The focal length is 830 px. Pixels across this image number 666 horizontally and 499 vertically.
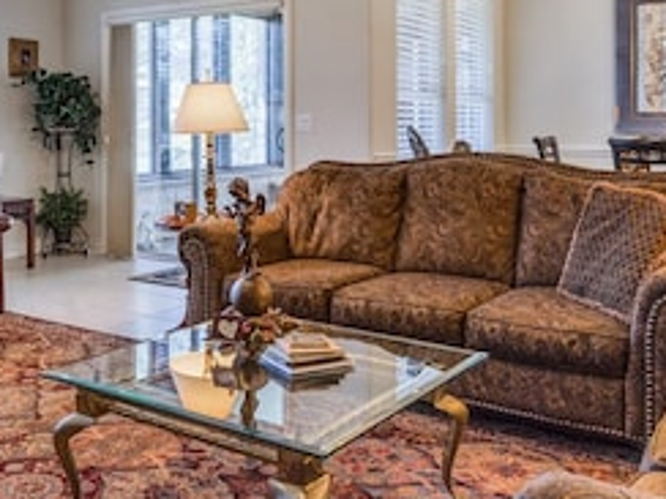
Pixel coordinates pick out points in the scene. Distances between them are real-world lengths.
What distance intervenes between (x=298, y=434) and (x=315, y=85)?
3713mm

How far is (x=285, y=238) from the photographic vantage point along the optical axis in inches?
156

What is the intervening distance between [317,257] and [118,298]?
1.77 m

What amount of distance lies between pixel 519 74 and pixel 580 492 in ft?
21.3

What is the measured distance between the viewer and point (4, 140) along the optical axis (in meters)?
6.15

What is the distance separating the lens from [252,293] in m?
2.40

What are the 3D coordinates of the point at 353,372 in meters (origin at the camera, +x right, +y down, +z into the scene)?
(0.05, 0.33, 2.43)

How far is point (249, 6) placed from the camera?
5497mm

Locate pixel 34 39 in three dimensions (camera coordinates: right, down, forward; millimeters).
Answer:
(-2378, -1667, 6274)

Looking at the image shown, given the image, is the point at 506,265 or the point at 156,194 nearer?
the point at 506,265

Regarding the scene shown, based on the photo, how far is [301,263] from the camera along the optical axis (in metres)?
3.79

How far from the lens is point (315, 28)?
207 inches

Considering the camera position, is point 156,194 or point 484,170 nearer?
point 484,170

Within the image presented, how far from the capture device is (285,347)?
2.41 meters

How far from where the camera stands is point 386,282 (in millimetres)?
3477

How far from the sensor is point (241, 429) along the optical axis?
6.51 ft

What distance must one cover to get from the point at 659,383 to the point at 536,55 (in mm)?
4922

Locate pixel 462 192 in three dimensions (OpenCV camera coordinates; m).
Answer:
(0.56, -0.27, 3.71)

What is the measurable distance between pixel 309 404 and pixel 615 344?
117cm

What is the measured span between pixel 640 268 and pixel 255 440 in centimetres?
161
